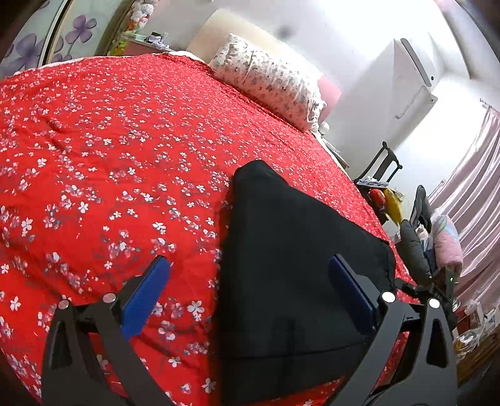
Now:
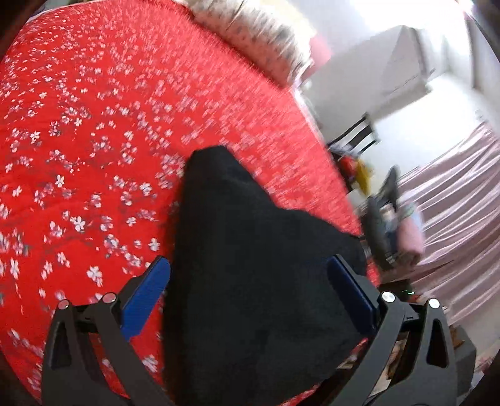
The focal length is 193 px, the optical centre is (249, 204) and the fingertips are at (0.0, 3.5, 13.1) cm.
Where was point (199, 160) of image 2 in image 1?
[242, 170]
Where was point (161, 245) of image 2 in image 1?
[217, 225]
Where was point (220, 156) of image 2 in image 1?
[260, 165]
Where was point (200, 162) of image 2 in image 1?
[244, 171]
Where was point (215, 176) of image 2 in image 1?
[258, 175]
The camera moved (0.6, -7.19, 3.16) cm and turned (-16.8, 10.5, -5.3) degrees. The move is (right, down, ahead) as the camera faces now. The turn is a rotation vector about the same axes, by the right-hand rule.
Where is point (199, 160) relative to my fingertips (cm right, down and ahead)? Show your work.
Same point in image 1: (242, 170)
Lens distortion: small
Without the rotation = (242, 170) rotated by (16.8, -10.5, 5.3) degrees = (210, 102)
Shift in y = 102 - 160 = -58 px
Pixels from centre = 102 - 204 = -102 px
Depth = (focal length * move down - pixels from centre * move ahead) / shift = (193 * (-7.19) - (-102) * 3.16) / (-58) = (-1387.67 - (-322.32)) / (-58) = -1065.35 / (-58) = 18.4 cm
Right of the camera ~ -4.9 cm
Down from the camera ~ -4.4 cm
From the fingertips = (right, down, depth) - fingertips = (-4.9, -4.4, 18.4) - (0.0, 3.5, 13.1) = (-4.9, -7.9, 5.3) cm
If I closed now, would that point be between the fingertips? no
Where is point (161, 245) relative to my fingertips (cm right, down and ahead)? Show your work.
Same point in image 1: (217, 225)
Lens distortion: small
Without the rotation = (217, 225) rotated by (16.8, -10.5, 5.3) degrees = (179, 162)
Shift in y = 162 - 245 = -83 px
Pixels from centre = 162 - 204 = -42 px
Depth = (focal length * move down - pixels from centre * move ahead) / shift = (193 * (-7.19) - (-42) * 3.16) / (-83) = (-1387.67 - (-132.72)) / (-83) = -1254.95 / (-83) = 15.1 cm
Right of the camera ~ -7.5 cm
Down from the camera ~ 3.5 cm
From the fingertips = (right, down, depth) - fingertips = (-7.5, 3.5, 15.1) - (0.0, 3.5, 13.1) = (-7.5, 0.0, 2.0) cm
If I closed now, would that point be between the fingertips? no
